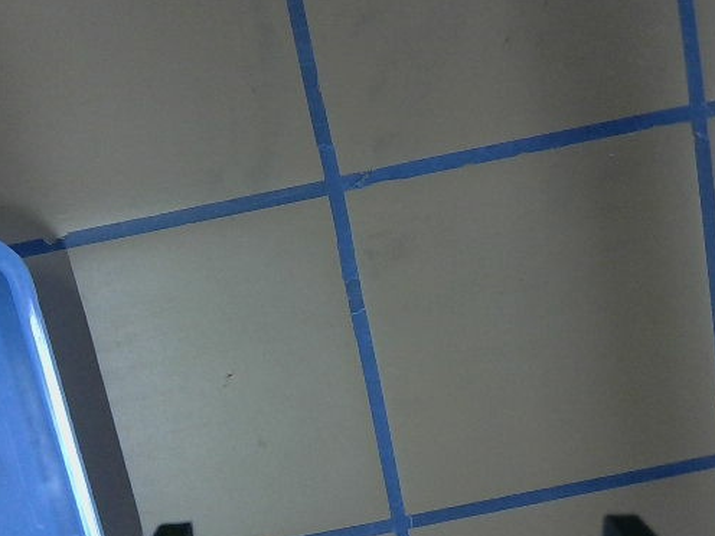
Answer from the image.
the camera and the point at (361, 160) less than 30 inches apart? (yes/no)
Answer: yes
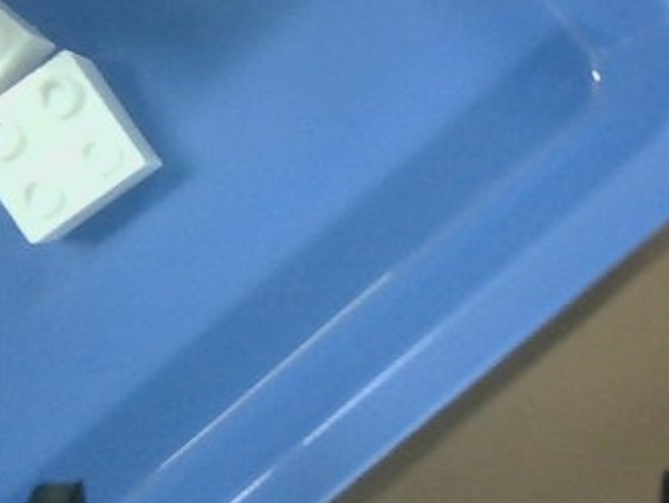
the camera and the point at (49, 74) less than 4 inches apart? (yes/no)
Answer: no
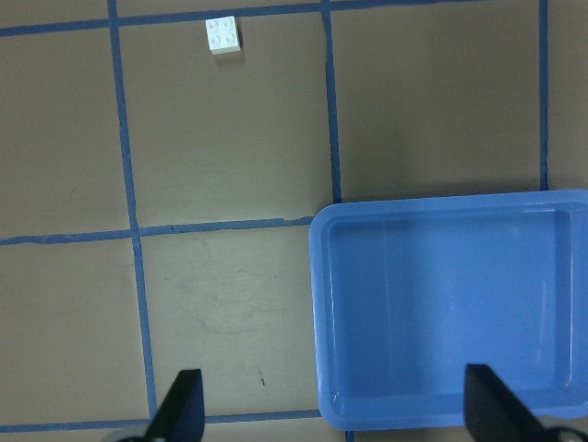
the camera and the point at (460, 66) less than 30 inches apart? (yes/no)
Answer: yes
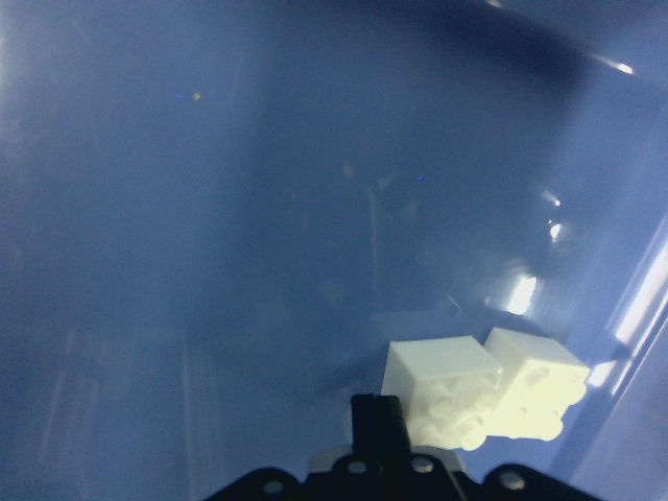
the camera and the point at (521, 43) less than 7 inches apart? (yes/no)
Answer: yes
